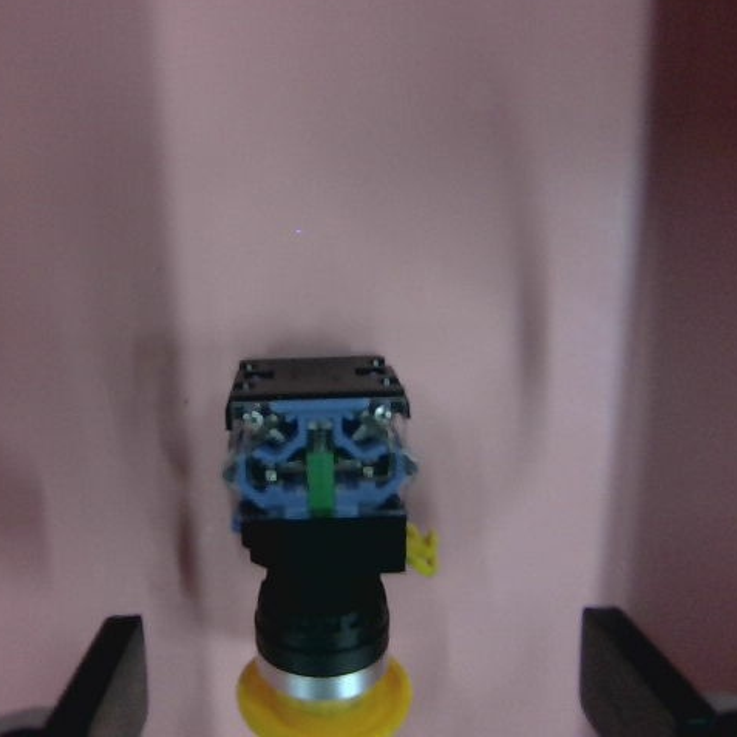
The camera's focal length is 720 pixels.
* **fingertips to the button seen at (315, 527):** 0.037 m.
